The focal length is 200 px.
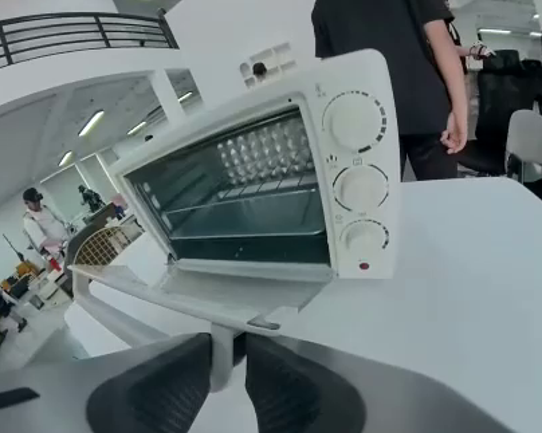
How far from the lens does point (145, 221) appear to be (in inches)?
13.48

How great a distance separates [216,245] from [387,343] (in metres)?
0.301

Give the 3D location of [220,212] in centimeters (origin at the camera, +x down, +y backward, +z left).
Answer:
(-1.0, -43.2, 10.9)

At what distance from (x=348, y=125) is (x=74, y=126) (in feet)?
15.618

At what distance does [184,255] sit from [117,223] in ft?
7.854

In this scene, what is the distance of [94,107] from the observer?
2.553 metres

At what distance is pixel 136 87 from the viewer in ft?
9.456

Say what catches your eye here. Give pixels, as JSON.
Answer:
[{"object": "slim white door handle", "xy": [223, 349]}]

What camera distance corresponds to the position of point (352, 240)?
0.232 m

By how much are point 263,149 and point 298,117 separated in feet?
0.924

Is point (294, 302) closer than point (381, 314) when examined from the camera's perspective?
No

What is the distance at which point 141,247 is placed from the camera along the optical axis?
590 mm

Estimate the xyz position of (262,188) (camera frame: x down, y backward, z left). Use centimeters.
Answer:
(-6.7, -47.7, 2.0)

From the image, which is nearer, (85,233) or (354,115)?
(354,115)

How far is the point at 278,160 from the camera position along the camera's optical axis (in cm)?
46.8

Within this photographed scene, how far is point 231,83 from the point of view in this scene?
3054mm

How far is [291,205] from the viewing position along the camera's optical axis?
0.366 meters

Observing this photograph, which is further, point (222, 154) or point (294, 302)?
point (222, 154)
